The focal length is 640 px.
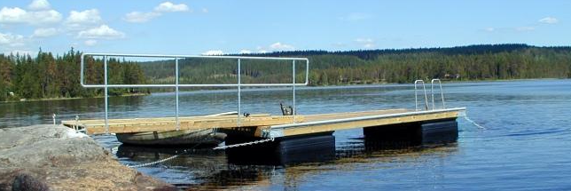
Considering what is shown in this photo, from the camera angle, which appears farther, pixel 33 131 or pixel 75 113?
pixel 75 113

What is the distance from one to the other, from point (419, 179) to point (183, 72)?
7.24m

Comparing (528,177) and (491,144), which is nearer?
(528,177)

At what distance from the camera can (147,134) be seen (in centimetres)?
2303

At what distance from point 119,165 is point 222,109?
27439mm

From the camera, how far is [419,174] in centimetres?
1555

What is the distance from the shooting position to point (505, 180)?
14.3 meters

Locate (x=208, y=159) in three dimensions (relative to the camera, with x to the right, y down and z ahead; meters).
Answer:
(-2.35, 1.95, 19.65)

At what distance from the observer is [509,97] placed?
59239 millimetres

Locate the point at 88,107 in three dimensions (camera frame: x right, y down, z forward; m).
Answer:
(-20.40, 1.19, 66.48)

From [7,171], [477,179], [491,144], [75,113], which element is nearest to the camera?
[7,171]

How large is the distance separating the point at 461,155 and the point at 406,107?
25.0m

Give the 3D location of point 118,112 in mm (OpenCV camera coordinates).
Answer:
(-12717, 1282, 48901)

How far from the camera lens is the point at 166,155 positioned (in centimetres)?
2123

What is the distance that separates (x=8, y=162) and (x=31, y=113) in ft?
154

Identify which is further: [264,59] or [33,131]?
[264,59]

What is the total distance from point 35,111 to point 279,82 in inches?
1838

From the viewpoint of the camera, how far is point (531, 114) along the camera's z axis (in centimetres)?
3457

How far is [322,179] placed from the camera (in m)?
15.2

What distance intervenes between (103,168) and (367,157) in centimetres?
928

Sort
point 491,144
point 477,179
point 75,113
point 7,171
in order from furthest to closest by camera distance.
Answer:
point 75,113 → point 491,144 → point 477,179 → point 7,171

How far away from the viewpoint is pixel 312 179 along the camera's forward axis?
15342 mm

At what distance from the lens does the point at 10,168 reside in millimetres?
11409
